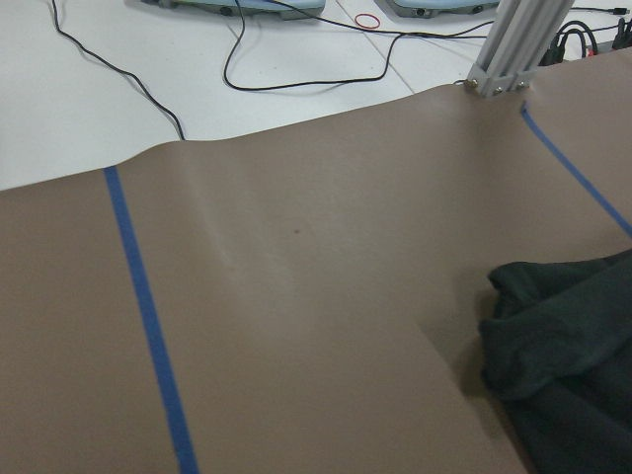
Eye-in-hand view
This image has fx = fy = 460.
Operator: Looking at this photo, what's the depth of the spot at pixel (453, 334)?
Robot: 327 millimeters
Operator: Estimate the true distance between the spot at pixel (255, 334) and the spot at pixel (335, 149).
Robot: 191 millimeters
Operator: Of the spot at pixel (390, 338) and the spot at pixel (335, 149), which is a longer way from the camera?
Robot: the spot at pixel (335, 149)
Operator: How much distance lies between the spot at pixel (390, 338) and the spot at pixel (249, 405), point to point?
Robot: 105 millimeters
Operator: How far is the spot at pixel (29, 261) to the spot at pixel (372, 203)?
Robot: 262 millimeters
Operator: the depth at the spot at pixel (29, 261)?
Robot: 323 millimeters
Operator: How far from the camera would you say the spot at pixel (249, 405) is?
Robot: 285 millimeters
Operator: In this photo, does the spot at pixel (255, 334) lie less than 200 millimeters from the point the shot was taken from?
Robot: nope
